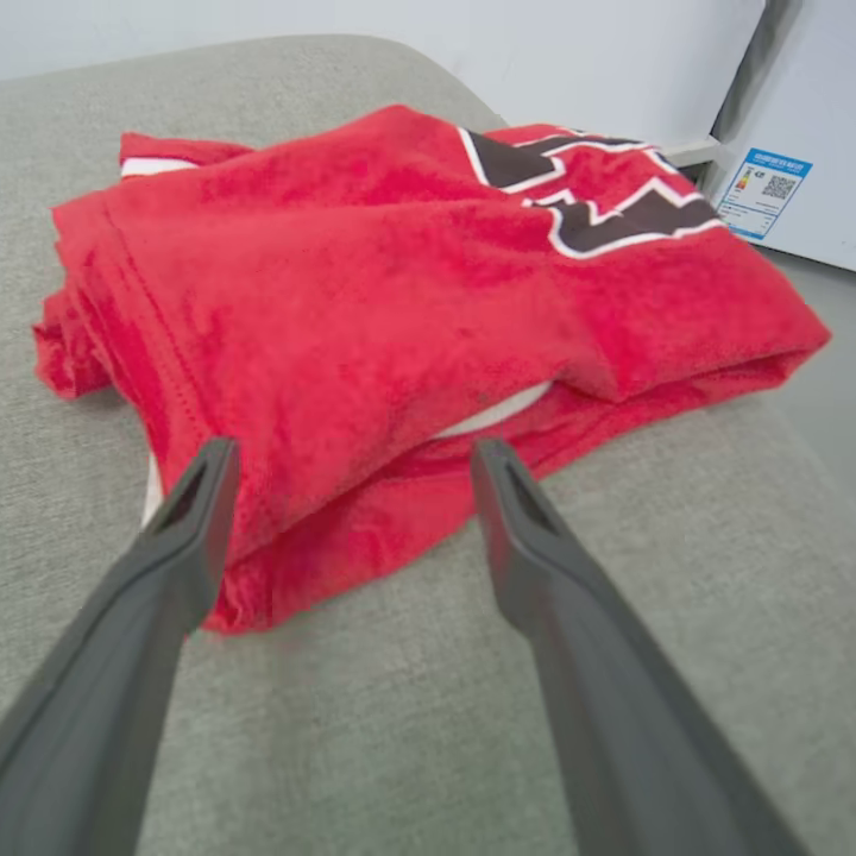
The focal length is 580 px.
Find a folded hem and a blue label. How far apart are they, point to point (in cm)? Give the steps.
Folded hem: pixel (325, 559), depth: about 14.4 cm
Blue label: pixel (759, 189), depth: about 69.7 cm
Difference across the image: about 60.5 cm
Depth difference = 69.7 - 14.4 = 55.3 cm
Straight-line distance = sqrt(difference across the image^2 + depth difference^2) = sqrt(60.5^2 + 55.3^2) = 82.0 cm
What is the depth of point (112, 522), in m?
0.155
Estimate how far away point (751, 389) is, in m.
0.183
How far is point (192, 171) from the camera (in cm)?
18.5
